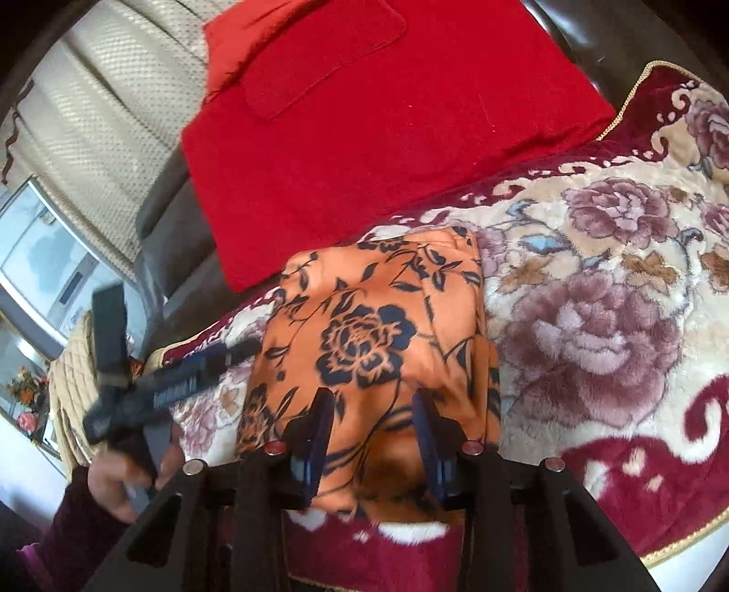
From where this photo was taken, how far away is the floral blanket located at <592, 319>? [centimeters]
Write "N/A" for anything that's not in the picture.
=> 14.3
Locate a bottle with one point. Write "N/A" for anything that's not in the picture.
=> N/A
